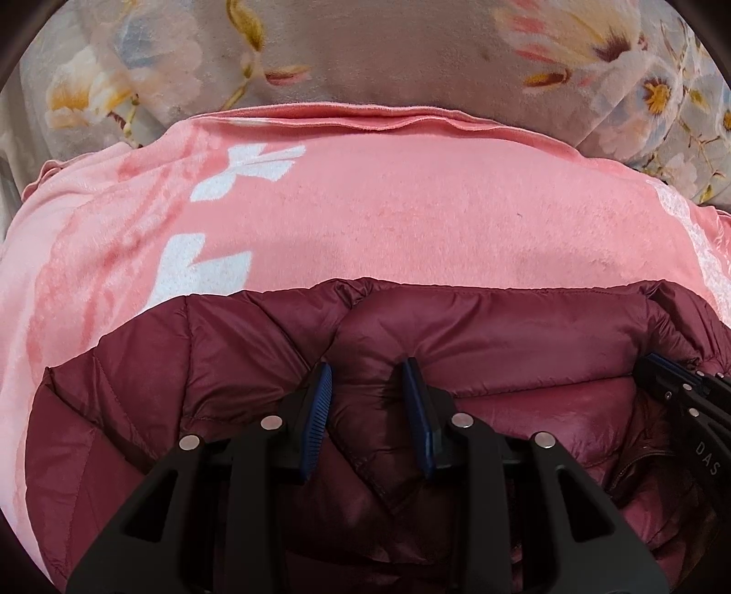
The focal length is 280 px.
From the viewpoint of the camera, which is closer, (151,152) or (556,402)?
(556,402)

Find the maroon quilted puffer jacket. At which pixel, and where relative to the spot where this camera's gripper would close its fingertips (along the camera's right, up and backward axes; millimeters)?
(502,337), offset (61, 17, 16)

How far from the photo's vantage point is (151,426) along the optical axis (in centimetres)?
8.4

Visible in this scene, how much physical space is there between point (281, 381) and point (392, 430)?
49 mm

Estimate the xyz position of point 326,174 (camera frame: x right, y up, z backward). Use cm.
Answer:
(-3.0, 9.6, -20.4)

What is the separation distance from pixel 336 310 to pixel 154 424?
100 millimetres

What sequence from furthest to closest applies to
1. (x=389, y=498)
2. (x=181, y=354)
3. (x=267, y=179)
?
1. (x=267, y=179)
2. (x=181, y=354)
3. (x=389, y=498)

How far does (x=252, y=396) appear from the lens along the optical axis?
102 millimetres

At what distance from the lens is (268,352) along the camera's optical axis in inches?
4.56

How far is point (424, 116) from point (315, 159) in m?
0.122

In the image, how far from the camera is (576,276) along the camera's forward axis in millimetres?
138

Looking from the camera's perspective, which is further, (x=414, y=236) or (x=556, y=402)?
(x=414, y=236)

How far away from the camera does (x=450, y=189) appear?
186mm

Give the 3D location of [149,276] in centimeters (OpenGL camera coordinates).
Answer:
(-15.4, 1.5, -15.8)

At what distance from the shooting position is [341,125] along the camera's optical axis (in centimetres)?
23.9

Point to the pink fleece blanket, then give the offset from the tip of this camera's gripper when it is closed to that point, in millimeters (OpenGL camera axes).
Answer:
[411, 219], offset (30, 85, -41)

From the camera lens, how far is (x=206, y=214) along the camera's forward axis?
0.186 metres

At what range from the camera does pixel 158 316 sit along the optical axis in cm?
11.3

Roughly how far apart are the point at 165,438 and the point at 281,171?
205mm
